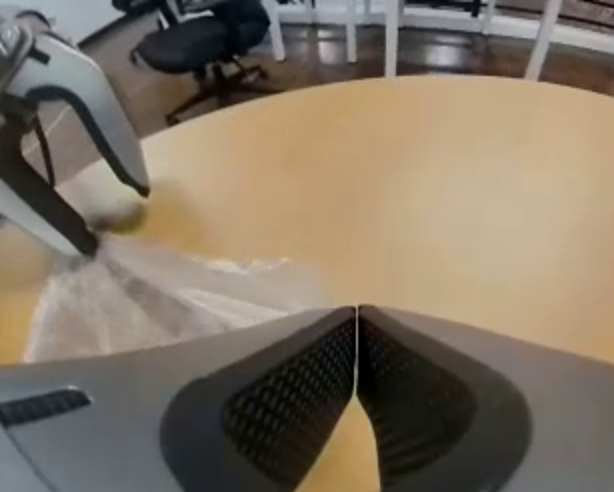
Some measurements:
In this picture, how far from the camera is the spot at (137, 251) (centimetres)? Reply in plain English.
The estimated depth of the spot at (137, 251) from the camera is 18.7 cm.
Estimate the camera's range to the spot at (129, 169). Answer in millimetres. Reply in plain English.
The spot at (129, 169) has a depth from the camera of 175 mm.
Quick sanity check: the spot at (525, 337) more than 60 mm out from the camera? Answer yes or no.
Yes
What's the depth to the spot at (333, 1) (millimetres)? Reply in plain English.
The spot at (333, 1) sits 1904 mm from the camera.
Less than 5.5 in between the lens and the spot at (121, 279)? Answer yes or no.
No
